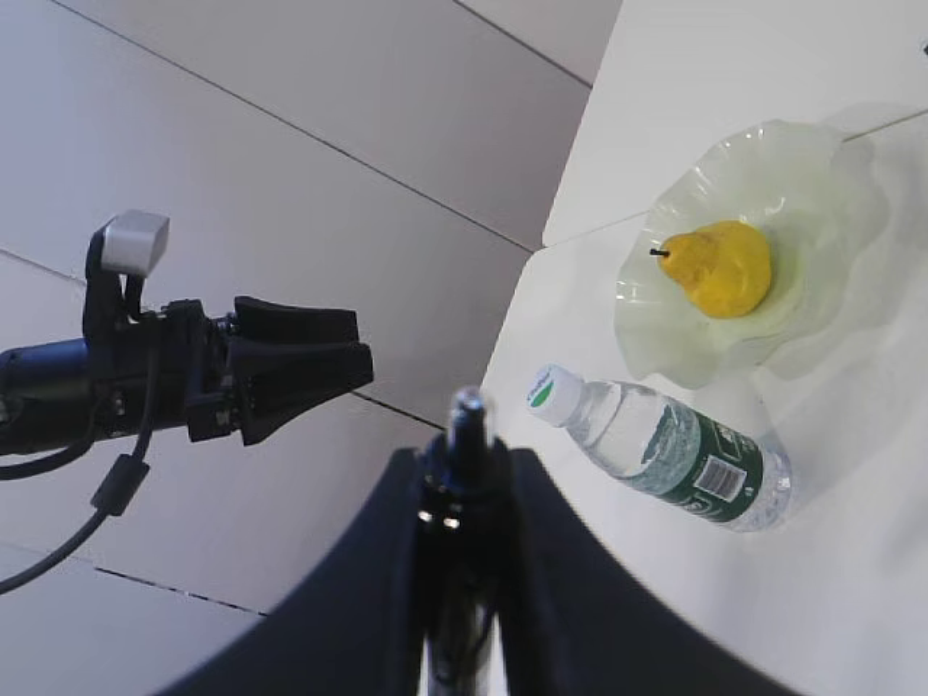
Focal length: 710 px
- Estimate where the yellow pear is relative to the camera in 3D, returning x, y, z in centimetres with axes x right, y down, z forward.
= (18.3, -4.3, 51.7)
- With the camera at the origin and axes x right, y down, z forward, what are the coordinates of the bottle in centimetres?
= (10.5, 7.0, 41.1)
